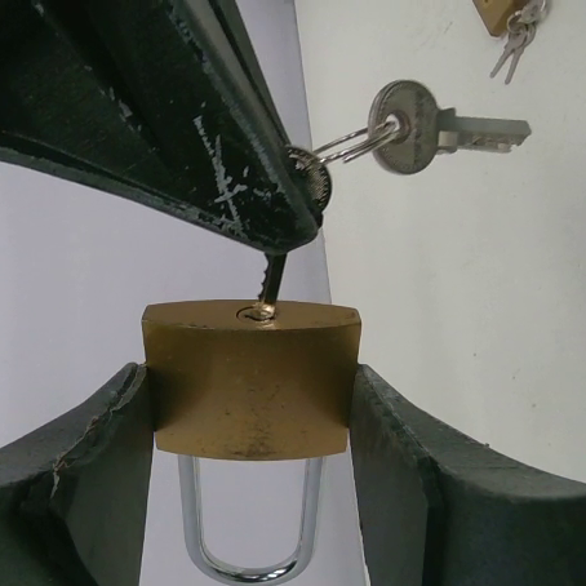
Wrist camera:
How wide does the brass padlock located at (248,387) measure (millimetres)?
Probably around 52 millimetres.
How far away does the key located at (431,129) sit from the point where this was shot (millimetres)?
Estimated at 112 millimetres.
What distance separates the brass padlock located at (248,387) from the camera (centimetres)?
Roughly 12.2 centimetres.
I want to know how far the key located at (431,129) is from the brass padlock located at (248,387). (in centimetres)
Looks like 7.2 centimetres.
